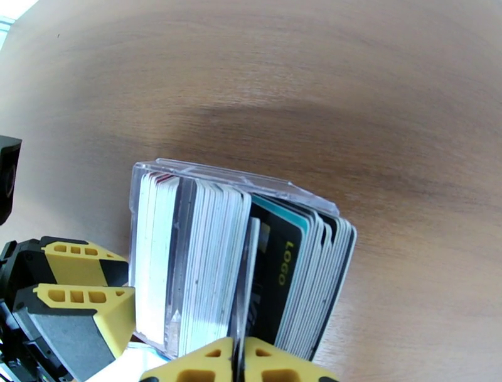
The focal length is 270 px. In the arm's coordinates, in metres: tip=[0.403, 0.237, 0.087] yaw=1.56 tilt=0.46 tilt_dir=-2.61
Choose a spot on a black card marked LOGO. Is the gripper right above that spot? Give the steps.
Black card marked LOGO: pixel (281, 277)
Spot straight below the gripper: (257, 332)
Error right in the image: about 0.010 m
Error up in the image: about 0.026 m
Image right, in the arm's axes = (cos(yaw), sin(yaw)) = (cos(1.56), sin(1.56)) = (0.011, 1.000)
Image up, in the arm's axes = (-sin(yaw), cos(yaw)) = (-1.000, 0.011)
Move = error right * image right + error up * image up = 0.010 * (0.011, 1.000) + 0.026 * (-1.000, 0.011) = (-0.026, 0.010) m
Target = tip + move = (0.403, 0.237) + (-0.026, 0.010) = (0.377, 0.247) m
Distance to move = sqrt((-0.026)^2 + 0.010^2) = 0.028 m
Lined up (within 0.02 m)? 0.028 >= 0.02, so no
